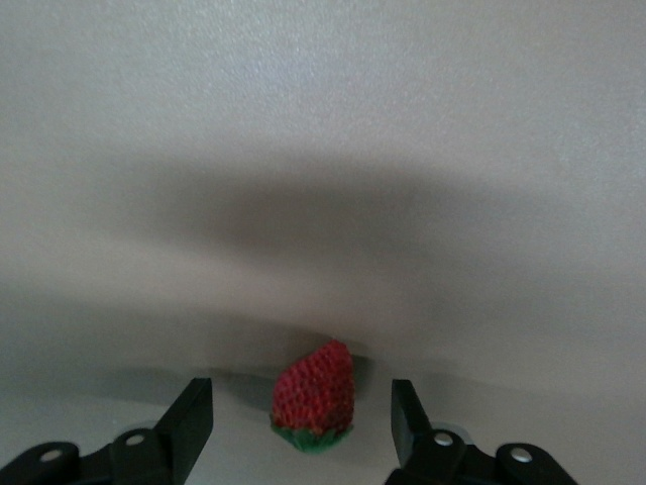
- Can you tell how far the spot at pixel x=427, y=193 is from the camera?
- 0.133 meters
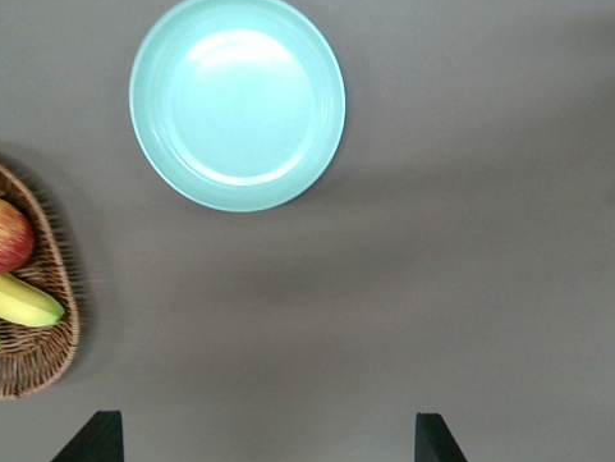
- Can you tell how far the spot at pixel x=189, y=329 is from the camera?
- 0.541 meters
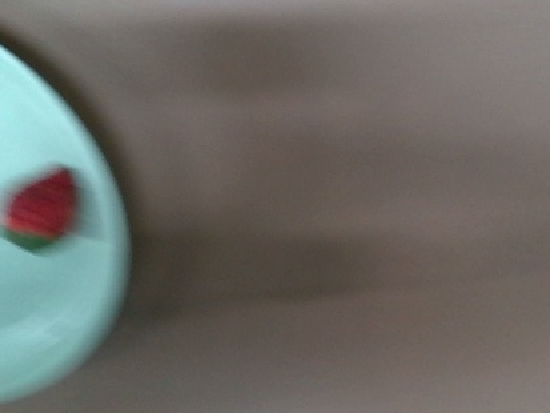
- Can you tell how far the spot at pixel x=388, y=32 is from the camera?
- 0.226 meters
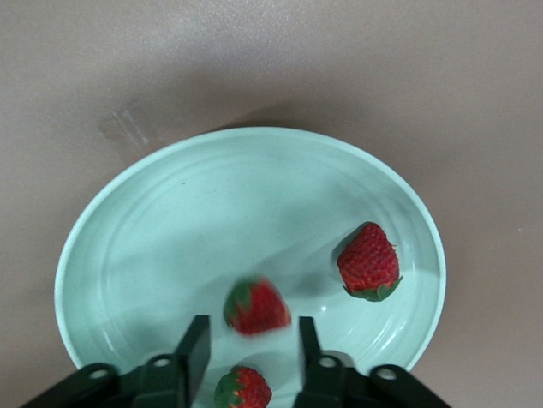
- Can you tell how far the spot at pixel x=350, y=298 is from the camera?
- 0.196 meters
